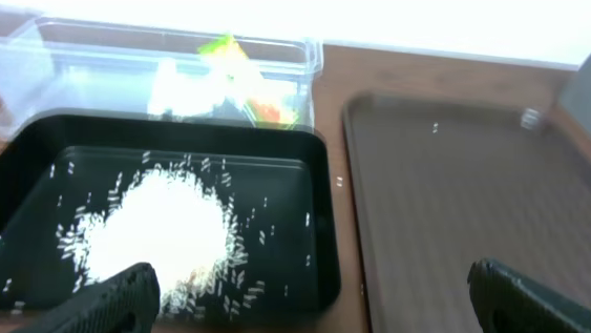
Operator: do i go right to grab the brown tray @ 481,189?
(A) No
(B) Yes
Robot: B
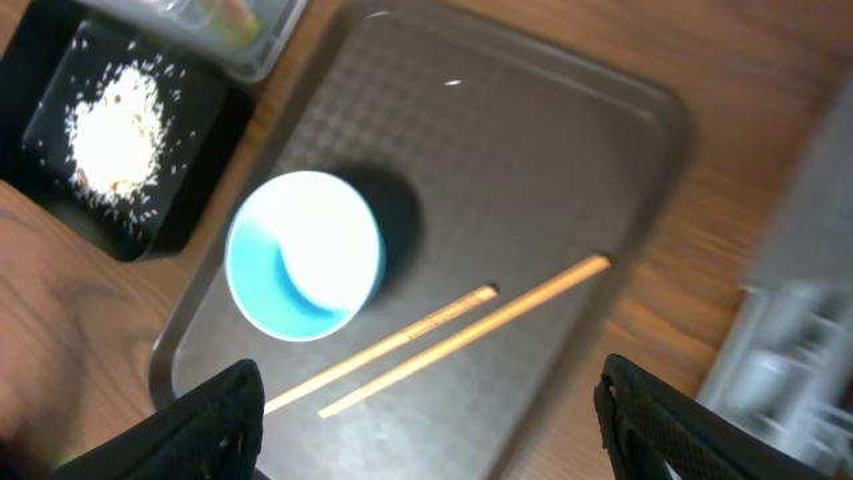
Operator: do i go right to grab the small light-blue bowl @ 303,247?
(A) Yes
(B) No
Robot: B
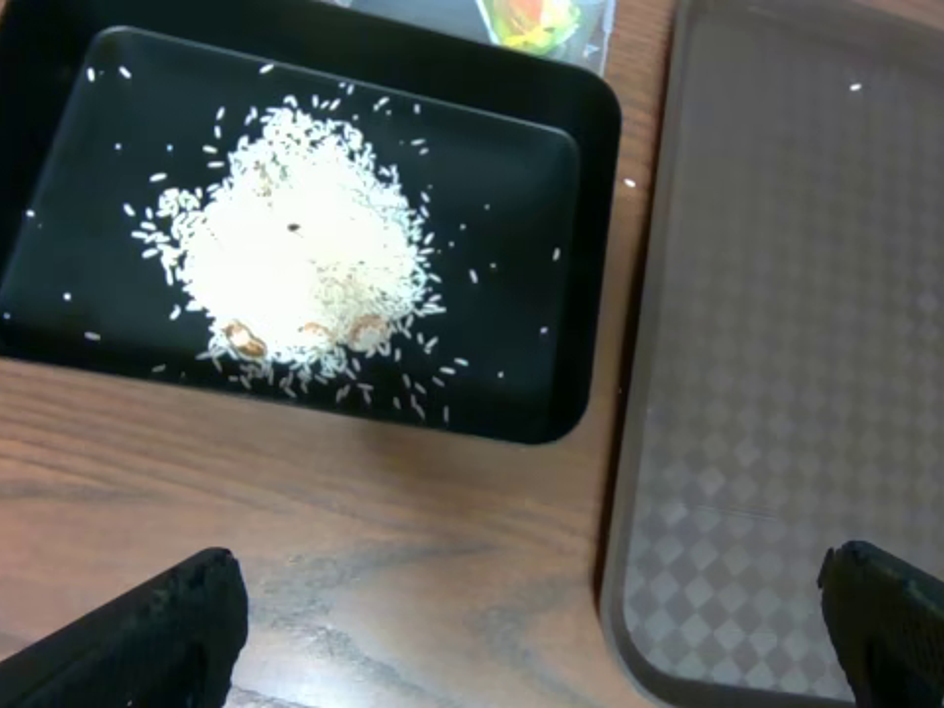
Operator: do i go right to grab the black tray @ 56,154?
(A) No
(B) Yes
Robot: A
